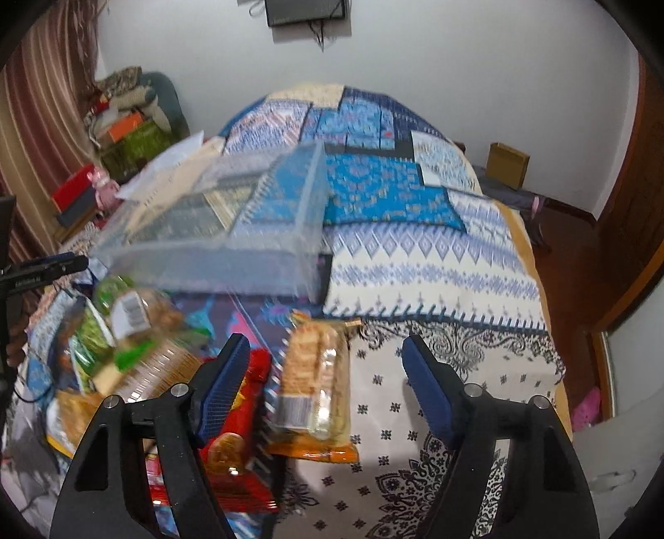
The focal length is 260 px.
Roughly how far is pixel (216, 100) from the red snack bag seen at (237, 448) in the actual scene, in mm?
Answer: 1750
Roughly how far is pixel (433, 181) from pixel (435, 107) in the actual scene, in mm?
Answer: 1113
Roughly how far is pixel (329, 201) from pixel (353, 399) in the actual scene, in mm?
Answer: 230
Roughly how far is pixel (179, 187) from pixel (369, 63) in the actual scene, in mm?
Answer: 1152
Which sits further from the lens, the red snack bag seen at (237, 448) or pixel (435, 107)?
Answer: pixel (435, 107)
